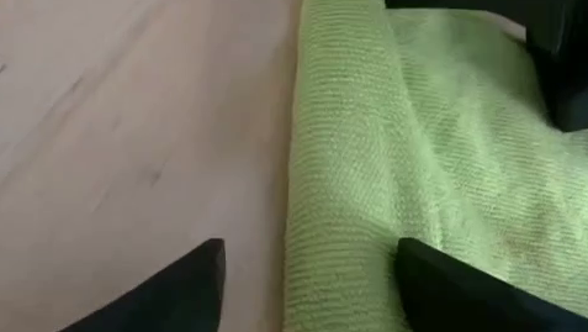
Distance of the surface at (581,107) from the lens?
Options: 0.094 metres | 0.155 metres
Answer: 0.155 metres
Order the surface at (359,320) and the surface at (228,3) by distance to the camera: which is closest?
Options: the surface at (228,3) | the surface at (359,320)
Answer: the surface at (359,320)
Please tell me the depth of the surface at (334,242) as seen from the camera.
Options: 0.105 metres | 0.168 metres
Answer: 0.105 metres
